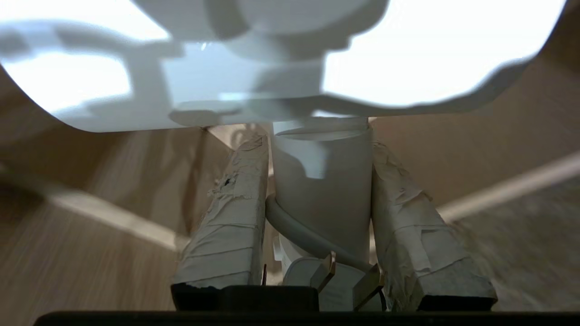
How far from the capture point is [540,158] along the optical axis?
26.0cm

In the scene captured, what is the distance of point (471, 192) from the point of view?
11.40 inches

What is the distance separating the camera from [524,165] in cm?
26.7

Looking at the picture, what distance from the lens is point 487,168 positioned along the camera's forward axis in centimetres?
28.7

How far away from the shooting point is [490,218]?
10.70 inches

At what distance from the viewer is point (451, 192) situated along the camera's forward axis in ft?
1.00

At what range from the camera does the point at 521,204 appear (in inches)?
10.19

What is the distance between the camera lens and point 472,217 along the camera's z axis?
28.2cm

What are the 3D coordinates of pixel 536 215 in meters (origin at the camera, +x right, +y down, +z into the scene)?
(0.212, 0.045, 0.251)

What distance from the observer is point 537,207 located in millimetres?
251
